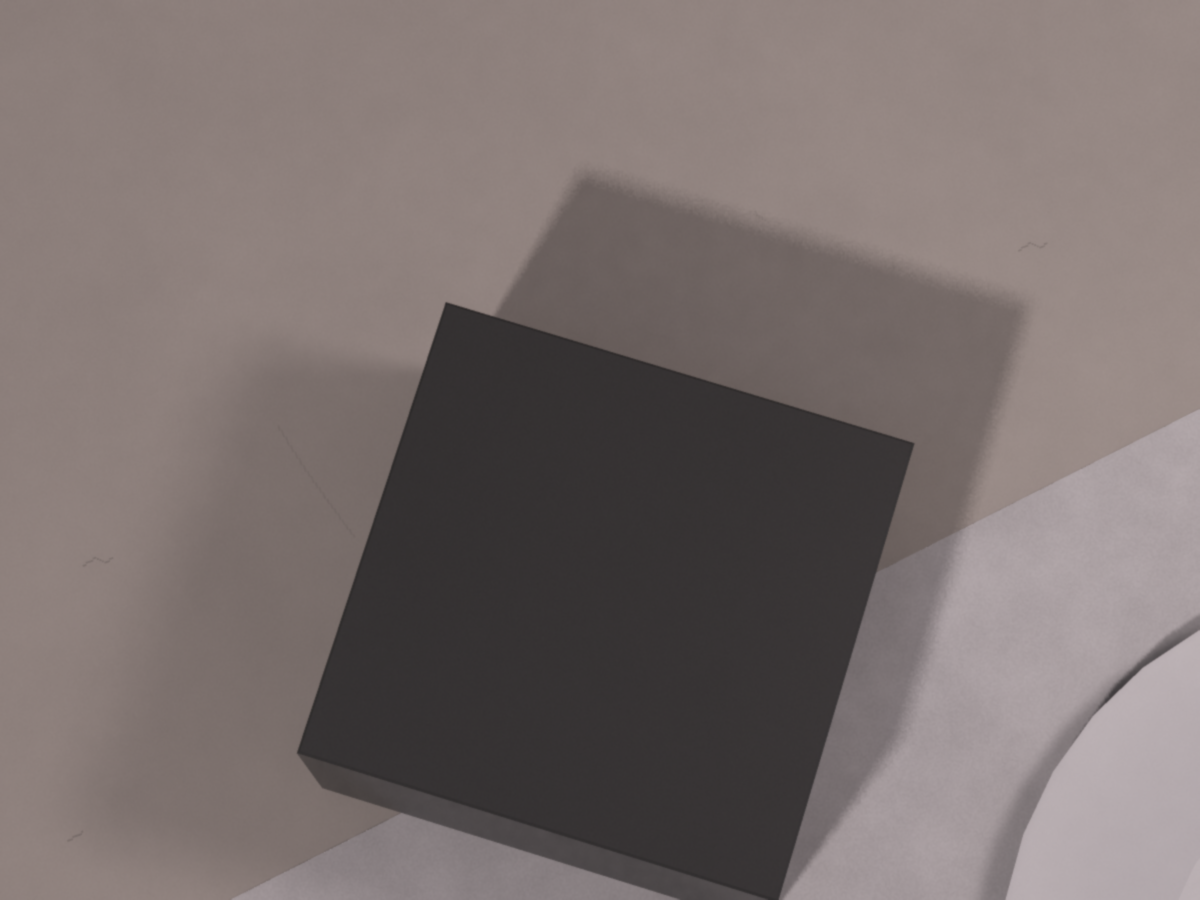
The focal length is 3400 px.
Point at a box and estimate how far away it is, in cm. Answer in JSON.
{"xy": [604, 612], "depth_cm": 93.2}
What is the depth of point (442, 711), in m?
0.93
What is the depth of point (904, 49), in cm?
105.8
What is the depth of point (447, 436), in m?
0.94
